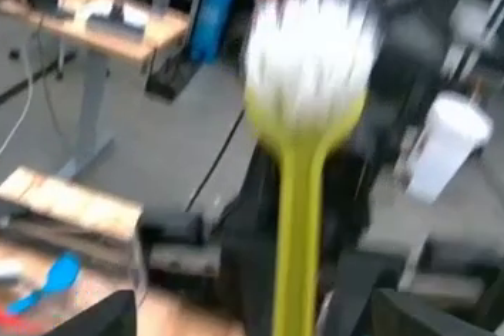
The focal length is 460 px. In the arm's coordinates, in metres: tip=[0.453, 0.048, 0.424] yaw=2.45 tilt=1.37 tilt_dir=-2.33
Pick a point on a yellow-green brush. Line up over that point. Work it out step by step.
Yellow-green brush: at (315, 36)
Going straight down, the gripper lands: below the image
Gap right in the image ≈ 0.005 m
Gap up in the image ≈ 0.068 m
Image right, in the arm's axes = (cos(yaw), sin(yaw)) = (cos(2.45), sin(2.45)) = (-0.770, 0.638)
Image up, in the arm's axes = (-sin(yaw), cos(yaw)) = (-0.638, -0.770)
Move = gap right × image right + gap up × image up = 0.005 × (-0.770, 0.638) + 0.068 × (-0.638, -0.770) = (-0.047, -0.049) m
Goal = tip + move = (0.453, 0.048) + (-0.047, -0.049) = (0.406, -0.001) m
Distance to move = √((-0.047)² + (-0.049)²) = 0.068 m
Lined up before the move (within 0.02 m)? 0.068 ≥ 0.02, so no
